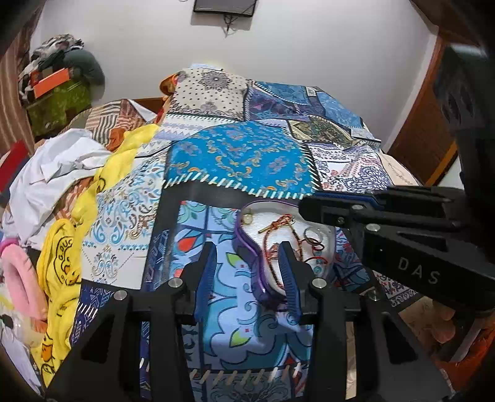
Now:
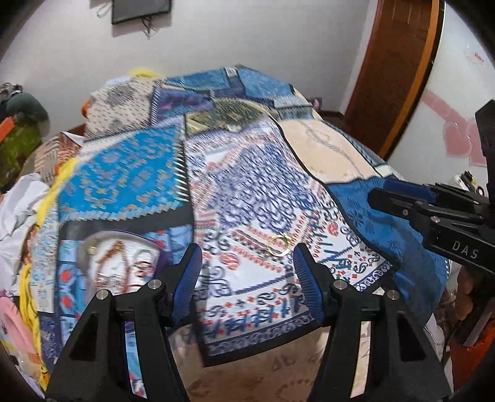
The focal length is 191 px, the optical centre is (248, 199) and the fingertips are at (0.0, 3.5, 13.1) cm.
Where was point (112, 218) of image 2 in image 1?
[250, 192]
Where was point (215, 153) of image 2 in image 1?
[333, 163]
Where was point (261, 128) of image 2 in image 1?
[369, 153]
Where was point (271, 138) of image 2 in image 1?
[379, 163]
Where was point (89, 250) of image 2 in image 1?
[244, 218]
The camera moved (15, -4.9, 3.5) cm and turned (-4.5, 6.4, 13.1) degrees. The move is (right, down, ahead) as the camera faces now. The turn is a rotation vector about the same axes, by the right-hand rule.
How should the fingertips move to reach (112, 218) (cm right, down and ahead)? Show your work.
Match in image 1: (250, 192)
Lens distortion: too large to triangulate
Estimated depth ≈ 20.0 cm
Right of the camera ≈ -17.5 cm
Down from the camera ≈ 2.5 cm
From the fingertips = (right, down, depth) − fingertips = (-17.5, 2.5, 20.0) − (0.0, 3.5, 13.1) = (-17.5, -1.0, 6.9) cm
Would closing now pinch that exact spot? no
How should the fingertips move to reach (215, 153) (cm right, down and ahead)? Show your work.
Match in image 1: (333, 163)
Lens distortion: too large to triangulate
Estimated depth ≈ 28.7 cm
Right of the camera ≈ -5.1 cm
Down from the camera ≈ -7.1 cm
From the fingertips = (right, down, depth) − fingertips = (-5.1, -7.1, 28.7) − (0.0, 3.5, 13.1) = (-5.1, -10.6, 15.6) cm
Would closing now pinch that exact spot? no
